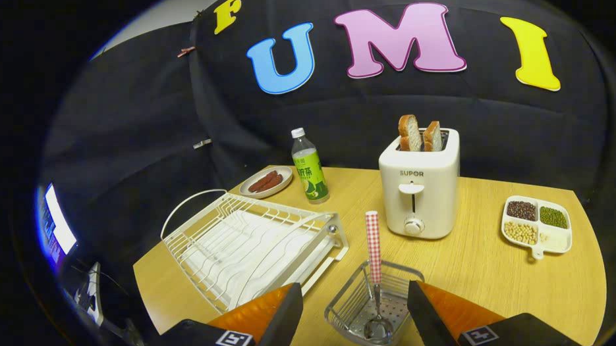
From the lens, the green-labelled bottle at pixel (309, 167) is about 48.5 cm away.
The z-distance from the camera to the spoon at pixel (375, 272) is 18.8 cm.
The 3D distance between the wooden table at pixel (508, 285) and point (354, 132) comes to 61.0 cm.
